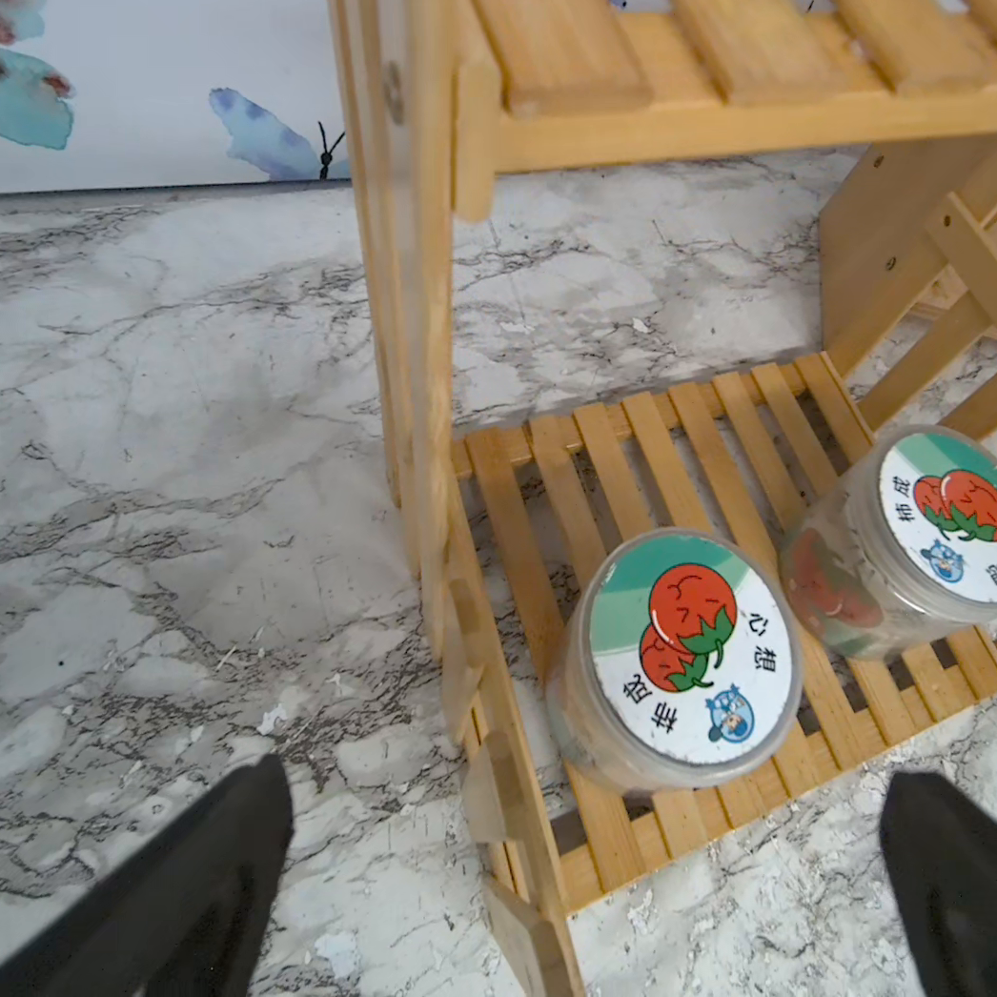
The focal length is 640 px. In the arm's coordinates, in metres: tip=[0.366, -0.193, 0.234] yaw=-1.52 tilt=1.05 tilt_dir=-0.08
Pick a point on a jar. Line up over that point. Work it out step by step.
Jar: pixel (680, 677)
Where the gripper would land: (478, 849)
Offset right in the image ≈ 0.057 m
Offset up in the image ≈ 0.045 m
Image right, in the arm's axes = (cos(yaw), sin(yaw)) = (cos(-1.52), sin(-1.52)) = (0.051, -0.999)
Image up, in the arm's axes = (-sin(yaw), cos(yaw)) = (0.999, 0.051)
Move = offset right · image right + offset up · image up = 0.057 · (0.051, -0.999) + 0.045 · (0.999, 0.051) = (0.048, -0.055) m
Target = tip + move = (0.366, -0.193) + (0.048, -0.055) = (0.414, -0.248) m
Distance to move = √(0.048² + (-0.055)²) = 0.073 m
Already lined up (within 0.02 m)? 0.073 ≥ 0.02, so no
